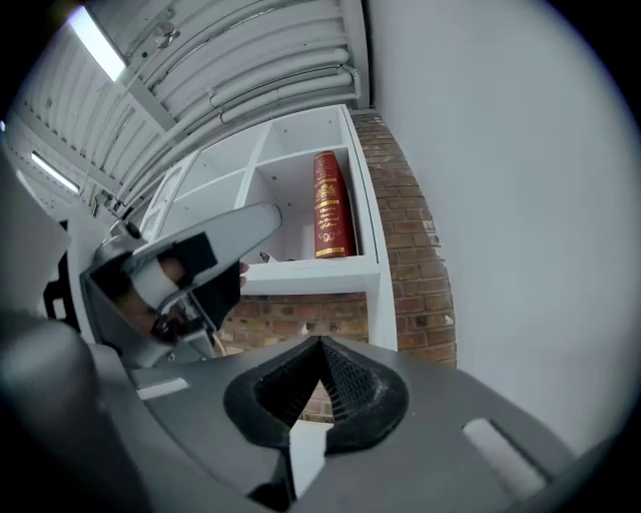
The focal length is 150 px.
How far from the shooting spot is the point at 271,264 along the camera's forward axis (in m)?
0.26

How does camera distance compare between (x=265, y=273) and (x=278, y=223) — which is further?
(x=265, y=273)

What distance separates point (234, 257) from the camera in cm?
8.0

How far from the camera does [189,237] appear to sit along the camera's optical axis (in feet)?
0.20

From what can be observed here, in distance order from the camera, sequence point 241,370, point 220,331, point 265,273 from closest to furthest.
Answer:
1. point 241,370
2. point 265,273
3. point 220,331

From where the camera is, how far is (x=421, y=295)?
460mm

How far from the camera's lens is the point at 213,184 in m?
0.41

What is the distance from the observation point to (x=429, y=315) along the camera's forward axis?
0.43m

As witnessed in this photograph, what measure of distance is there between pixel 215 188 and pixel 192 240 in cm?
51.9

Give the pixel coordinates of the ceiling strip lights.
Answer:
(97, 45)

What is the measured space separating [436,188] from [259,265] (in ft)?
2.14

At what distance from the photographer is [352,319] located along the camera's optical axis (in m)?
0.48

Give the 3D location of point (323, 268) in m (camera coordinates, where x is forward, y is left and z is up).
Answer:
(0.239, -0.003, -0.015)

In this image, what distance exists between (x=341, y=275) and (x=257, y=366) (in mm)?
180

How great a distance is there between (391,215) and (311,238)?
1.107 feet

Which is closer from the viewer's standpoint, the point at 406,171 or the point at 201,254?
the point at 201,254

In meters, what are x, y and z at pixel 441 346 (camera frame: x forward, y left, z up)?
(0.389, -0.404, -0.294)

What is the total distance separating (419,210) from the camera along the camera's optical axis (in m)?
0.56
